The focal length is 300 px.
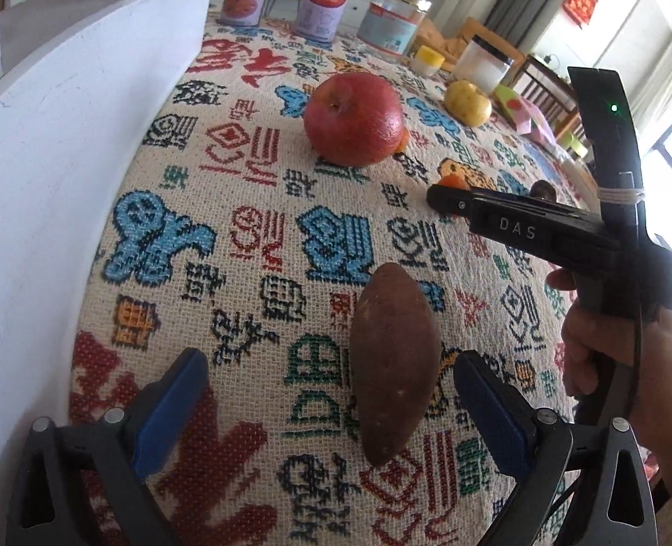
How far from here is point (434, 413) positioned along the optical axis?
0.134 m

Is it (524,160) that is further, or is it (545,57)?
(545,57)

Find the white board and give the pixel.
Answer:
(40,176)

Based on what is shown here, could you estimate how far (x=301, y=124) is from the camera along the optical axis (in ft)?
0.696

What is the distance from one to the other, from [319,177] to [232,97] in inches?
4.31

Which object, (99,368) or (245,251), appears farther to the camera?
(245,251)

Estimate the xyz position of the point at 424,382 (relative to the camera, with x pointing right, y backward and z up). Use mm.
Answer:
(34, -106, -42)

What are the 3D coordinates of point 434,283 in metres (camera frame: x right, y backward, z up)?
(0.059, -0.174, -0.006)

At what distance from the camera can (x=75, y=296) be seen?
0.092 meters

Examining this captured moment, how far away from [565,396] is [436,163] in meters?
0.228

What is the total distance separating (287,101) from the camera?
223 mm

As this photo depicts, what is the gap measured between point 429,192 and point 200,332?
0.168 m

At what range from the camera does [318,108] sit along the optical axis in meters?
0.166

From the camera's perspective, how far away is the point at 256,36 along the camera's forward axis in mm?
290

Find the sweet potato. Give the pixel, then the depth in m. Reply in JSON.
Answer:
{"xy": [395, 365], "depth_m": 0.105}

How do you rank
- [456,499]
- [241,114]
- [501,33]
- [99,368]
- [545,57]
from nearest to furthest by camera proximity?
[99,368], [456,499], [241,114], [545,57], [501,33]

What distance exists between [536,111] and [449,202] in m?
0.491

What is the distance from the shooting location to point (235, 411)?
10.6 centimetres

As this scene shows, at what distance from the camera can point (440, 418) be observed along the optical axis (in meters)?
0.133
